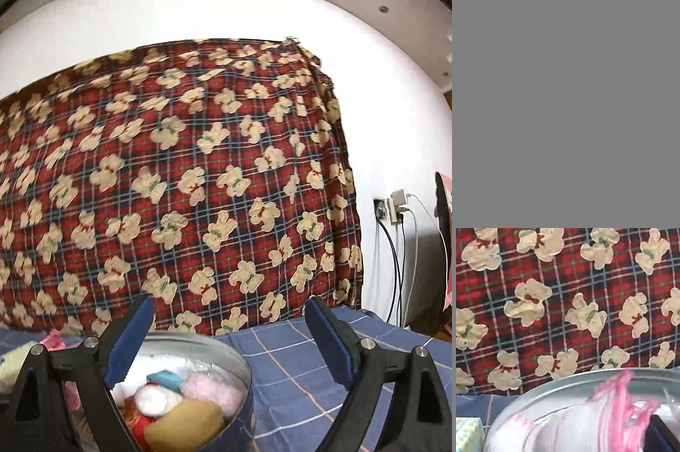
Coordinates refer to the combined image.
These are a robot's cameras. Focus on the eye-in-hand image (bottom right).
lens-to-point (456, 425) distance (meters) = 0.23
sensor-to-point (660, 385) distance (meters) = 0.32
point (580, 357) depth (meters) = 0.43
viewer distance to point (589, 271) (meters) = 0.39
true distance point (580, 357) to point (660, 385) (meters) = 0.16
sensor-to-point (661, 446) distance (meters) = 0.09
